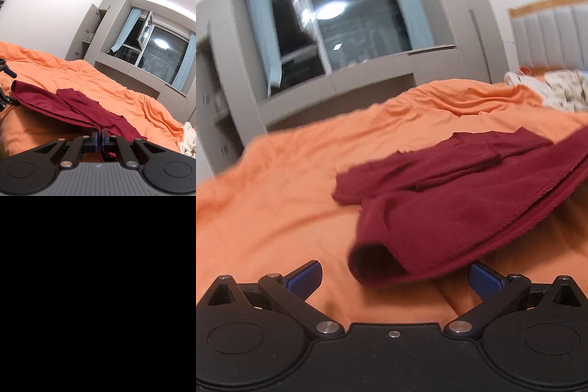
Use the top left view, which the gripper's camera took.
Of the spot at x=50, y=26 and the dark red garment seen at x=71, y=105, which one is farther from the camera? The spot at x=50, y=26, it's more distant.
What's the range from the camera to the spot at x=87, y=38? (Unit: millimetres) 2304 millimetres, roughly.
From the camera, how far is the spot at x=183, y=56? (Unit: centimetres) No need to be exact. 207 centimetres.
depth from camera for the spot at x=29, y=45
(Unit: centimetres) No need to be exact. Its depth is about 136 centimetres.
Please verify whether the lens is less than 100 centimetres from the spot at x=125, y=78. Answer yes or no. no
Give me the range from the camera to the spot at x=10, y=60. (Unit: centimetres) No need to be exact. Somewhere near 60 centimetres.
